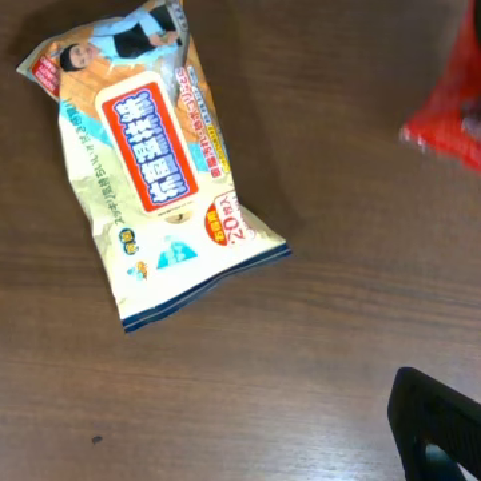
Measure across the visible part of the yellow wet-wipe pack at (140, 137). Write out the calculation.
Physical size ≈ 20.4 cm
Edge pixels: (90, 24), (207, 289)
Size in pixels = √((207 - 90)² + (289 - 24)²) = 290 px
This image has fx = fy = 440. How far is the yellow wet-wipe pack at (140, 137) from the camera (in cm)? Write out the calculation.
Distance = focal length · physical size / size in pixels = 440 · 20.4 / 290 = 31.0 cm
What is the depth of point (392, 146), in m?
0.363
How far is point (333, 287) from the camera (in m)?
0.358
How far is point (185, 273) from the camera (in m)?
0.326
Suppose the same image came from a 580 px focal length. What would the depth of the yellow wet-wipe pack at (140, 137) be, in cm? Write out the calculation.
Distance = focal length · physical size / size in pixels = 580 · 20.4 / 290 = 40.8 cm
